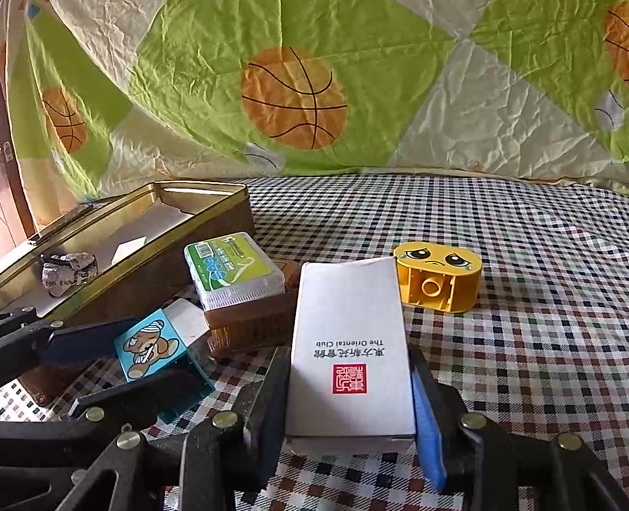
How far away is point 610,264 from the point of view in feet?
0.723

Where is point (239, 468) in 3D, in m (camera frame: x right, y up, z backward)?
(-0.019, -0.050, -0.065)

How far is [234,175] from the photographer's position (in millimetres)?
544

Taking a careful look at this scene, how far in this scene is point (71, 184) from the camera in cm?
59.2

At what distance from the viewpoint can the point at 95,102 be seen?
491 mm

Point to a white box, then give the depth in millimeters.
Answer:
[350,350], 107 millimeters

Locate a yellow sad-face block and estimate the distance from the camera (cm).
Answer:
(437,277), 20.4 cm

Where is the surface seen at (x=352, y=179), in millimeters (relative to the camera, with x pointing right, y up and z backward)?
(54, 112, -479)

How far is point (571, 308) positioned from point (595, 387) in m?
0.074

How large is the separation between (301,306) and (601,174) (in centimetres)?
51.7

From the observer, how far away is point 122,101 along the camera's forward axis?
1.615 ft

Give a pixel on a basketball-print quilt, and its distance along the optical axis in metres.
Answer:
(343, 62), 0.390 metres

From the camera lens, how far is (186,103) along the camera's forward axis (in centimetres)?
46.4

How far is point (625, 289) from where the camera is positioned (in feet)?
0.614

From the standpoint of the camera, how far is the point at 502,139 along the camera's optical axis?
1.278ft

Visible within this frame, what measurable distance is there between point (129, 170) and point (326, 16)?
17.62 inches

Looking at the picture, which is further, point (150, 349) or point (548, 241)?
point (548, 241)

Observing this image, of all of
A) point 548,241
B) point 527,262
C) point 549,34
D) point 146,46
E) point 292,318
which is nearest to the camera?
point 292,318

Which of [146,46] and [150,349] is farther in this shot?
[146,46]

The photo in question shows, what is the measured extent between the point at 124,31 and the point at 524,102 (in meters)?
0.643
